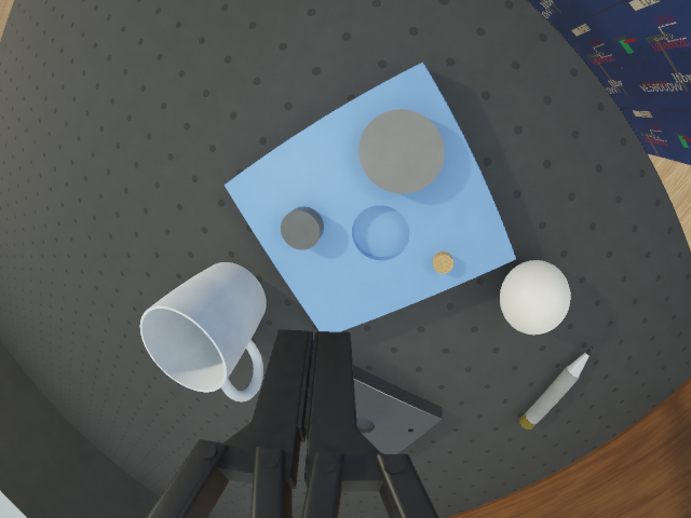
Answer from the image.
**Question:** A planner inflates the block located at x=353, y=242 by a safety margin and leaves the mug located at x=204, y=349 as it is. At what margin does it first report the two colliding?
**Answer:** 1.4 inches

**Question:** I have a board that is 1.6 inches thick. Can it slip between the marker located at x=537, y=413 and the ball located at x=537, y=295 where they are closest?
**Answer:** yes

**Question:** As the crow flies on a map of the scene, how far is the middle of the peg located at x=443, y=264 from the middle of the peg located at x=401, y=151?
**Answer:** 3.3 inches

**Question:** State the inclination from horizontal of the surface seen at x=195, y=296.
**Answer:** 88 deg

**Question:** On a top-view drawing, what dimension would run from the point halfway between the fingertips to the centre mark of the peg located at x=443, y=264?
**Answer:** 2.4 inches

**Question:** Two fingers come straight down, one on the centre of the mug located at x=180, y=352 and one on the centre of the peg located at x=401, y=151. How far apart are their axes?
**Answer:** 8.1 inches

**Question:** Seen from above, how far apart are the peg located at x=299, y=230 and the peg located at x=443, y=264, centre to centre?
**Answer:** 4.1 inches

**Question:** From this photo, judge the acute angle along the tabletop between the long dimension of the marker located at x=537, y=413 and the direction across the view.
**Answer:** 71 deg

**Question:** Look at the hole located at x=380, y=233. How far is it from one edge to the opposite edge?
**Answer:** 1.6 inches

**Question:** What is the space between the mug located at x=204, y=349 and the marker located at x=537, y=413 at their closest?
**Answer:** 10.9 inches

